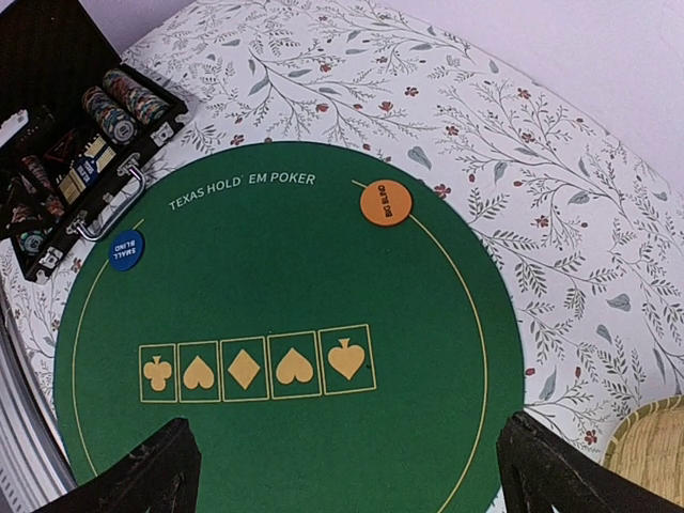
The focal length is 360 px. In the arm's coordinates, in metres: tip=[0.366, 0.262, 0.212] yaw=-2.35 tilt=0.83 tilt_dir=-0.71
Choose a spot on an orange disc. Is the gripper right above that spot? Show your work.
Orange disc: pixel (386, 198)
Going straight down, the gripper lands at: (368, 412)
Error right in the image: about 0.026 m
Error up in the image: about 0.193 m
Image right, in the arm's axes = (cos(yaw), sin(yaw)) = (cos(-2.35), sin(-2.35)) = (-0.703, -0.711)
Image up, in the arm's axes = (-sin(yaw), cos(yaw)) = (0.711, -0.703)
Move = error right * image right + error up * image up = 0.026 * (-0.703, -0.711) + 0.193 * (0.711, -0.703) = (0.119, -0.154) m
New position = tip + move = (0.366, 0.262) + (0.119, -0.154) = (0.485, 0.108) m
Distance to move = sqrt(0.119^2 + (-0.154)^2) = 0.195 m
Lined up (within 0.02 m)? 0.195 >= 0.02, so no
